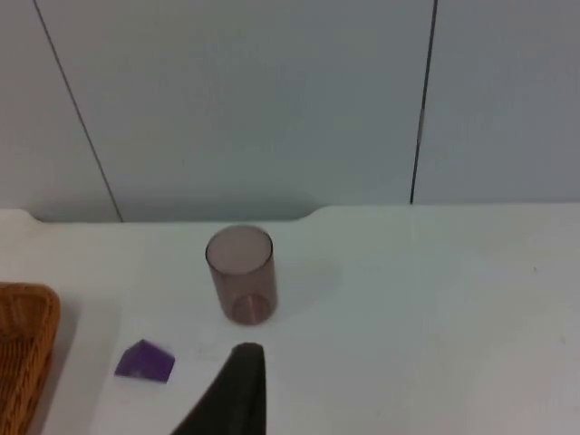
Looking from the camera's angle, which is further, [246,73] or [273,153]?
[273,153]

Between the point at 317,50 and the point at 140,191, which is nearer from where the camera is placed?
the point at 317,50

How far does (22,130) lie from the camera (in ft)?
2.25

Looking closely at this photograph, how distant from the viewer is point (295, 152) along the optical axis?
68.5 cm

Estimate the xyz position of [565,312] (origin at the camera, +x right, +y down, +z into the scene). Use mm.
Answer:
(297, 85, 600)

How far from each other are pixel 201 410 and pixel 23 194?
0.77 m

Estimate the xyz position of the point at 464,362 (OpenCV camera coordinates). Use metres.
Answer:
(0.178, 0.132, 0.565)

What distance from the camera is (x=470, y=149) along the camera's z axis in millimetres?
665

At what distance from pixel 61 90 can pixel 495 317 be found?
548mm

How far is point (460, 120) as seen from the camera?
2.087ft

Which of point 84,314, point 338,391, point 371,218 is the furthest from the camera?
point 371,218

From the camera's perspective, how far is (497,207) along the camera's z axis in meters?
0.72

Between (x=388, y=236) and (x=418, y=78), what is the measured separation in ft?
0.66

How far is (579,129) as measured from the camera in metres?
0.64

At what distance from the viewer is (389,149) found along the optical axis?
67.1 centimetres

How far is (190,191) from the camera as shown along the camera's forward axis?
74.6 cm

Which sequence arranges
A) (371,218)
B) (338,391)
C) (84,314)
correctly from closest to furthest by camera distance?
1. (338,391)
2. (84,314)
3. (371,218)

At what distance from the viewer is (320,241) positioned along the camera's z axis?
2.312 feet

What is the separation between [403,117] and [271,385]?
0.33m

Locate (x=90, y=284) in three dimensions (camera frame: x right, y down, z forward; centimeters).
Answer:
(-24.4, 6.2, 68.2)

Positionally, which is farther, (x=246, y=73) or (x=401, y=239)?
(x=401, y=239)

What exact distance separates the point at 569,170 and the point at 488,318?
22.6 centimetres

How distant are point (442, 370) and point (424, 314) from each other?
71 mm
